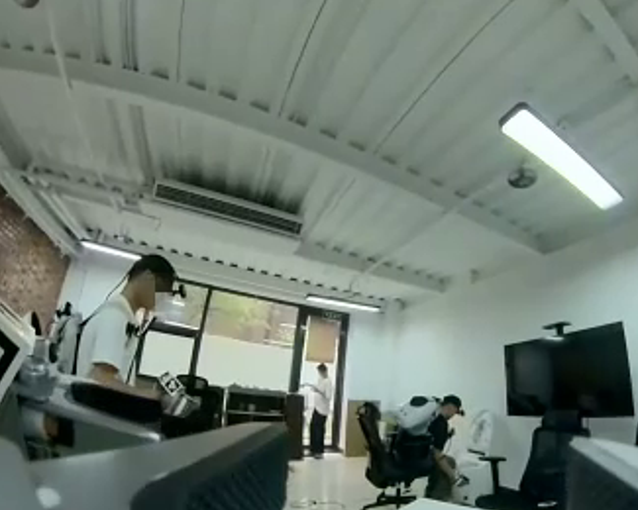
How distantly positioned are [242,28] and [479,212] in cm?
249.5

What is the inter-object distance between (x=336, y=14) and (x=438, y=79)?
765 mm

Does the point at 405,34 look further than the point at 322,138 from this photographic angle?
No

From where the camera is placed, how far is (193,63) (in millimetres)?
2015

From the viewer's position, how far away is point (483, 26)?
4.330 feet

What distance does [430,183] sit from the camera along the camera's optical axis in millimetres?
2576

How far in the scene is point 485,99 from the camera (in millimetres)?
1715

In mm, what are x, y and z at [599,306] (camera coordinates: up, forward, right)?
(-455, 1853, 2503)

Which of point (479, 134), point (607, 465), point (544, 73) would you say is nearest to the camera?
point (607, 465)

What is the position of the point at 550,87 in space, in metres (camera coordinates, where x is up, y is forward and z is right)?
(1.187, 1.426, 1.422)

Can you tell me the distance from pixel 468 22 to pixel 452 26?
9.5 centimetres

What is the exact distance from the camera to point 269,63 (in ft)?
6.32

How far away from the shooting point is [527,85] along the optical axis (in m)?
1.50

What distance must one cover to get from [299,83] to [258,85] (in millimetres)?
301

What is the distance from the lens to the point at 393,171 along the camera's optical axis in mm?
2502

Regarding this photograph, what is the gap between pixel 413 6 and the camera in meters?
1.39

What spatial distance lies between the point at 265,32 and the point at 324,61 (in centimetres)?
41.8

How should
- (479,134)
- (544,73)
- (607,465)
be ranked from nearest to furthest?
(607,465)
(544,73)
(479,134)

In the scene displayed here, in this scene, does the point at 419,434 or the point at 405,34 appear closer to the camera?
the point at 405,34

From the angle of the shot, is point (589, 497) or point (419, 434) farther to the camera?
point (419, 434)

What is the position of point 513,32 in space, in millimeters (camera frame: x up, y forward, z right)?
(1370, 1274, 1010)

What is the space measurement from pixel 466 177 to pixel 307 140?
1400 millimetres

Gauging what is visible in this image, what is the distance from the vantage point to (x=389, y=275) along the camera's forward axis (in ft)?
13.38
